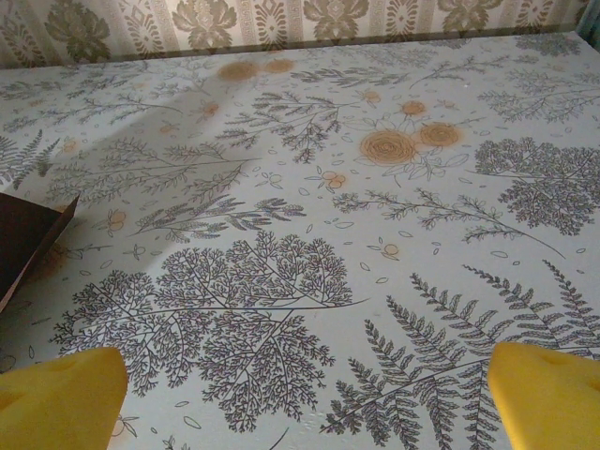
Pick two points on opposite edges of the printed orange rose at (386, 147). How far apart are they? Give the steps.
Real span ≈ 3.9 cm
Edges: (360, 147), (414, 147)
Span in pixels = 414 - 360 = 54 px
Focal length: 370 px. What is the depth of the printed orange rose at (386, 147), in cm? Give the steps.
Depth = focal length × real span / span in pixels = 370 × 3.9 / 54 = 26.7 cm
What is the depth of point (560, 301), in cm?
18.1
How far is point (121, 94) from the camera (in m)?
0.346
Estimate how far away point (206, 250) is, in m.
0.217
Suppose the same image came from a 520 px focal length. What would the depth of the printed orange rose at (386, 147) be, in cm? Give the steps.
Depth = focal length × real span / span in pixels = 520 × 3.9 / 54 = 37.6 cm
